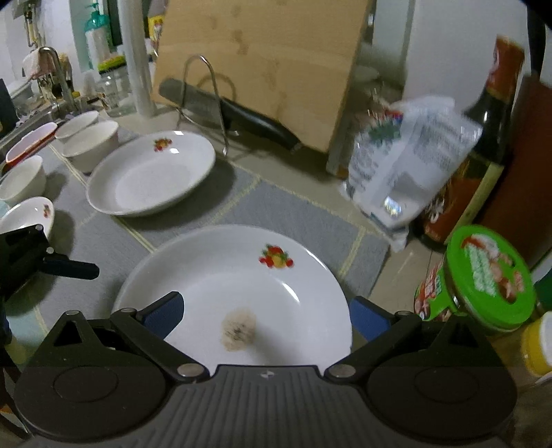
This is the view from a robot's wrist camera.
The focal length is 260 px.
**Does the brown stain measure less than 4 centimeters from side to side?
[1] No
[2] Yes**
2

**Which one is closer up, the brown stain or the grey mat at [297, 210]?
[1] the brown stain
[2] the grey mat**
1

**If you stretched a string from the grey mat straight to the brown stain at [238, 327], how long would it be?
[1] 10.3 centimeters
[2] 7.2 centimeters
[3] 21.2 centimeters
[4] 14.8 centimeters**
4

